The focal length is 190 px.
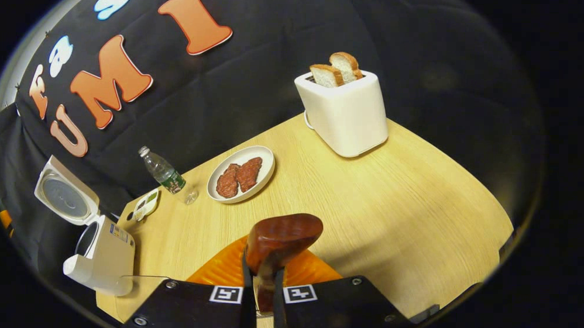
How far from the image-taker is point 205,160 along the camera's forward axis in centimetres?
68.1

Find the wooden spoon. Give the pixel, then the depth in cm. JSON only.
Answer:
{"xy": [281, 238], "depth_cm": 7.8}

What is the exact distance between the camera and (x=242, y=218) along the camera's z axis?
362mm

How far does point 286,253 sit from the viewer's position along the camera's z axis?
0.082 metres

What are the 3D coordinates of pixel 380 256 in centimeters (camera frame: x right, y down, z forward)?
(12.4, 14.0, 20.2)

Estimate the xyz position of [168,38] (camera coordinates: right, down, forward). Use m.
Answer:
(-0.368, -0.452, 0.362)

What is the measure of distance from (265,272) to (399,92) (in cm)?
76.7

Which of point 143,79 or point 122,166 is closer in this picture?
point 143,79

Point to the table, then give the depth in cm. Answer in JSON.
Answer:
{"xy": [399, 207], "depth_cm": 24.5}

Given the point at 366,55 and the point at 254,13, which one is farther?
the point at 366,55

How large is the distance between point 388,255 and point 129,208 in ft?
3.367

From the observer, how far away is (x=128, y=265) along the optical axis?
0.276m

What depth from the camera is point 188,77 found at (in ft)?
1.552

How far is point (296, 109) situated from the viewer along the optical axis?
644 millimetres

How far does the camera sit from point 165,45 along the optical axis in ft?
1.227

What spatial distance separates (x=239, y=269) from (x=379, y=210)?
23.6 cm

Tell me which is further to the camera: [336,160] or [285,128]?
[285,128]

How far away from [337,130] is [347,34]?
19.81 inches

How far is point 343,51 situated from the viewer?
53.8cm
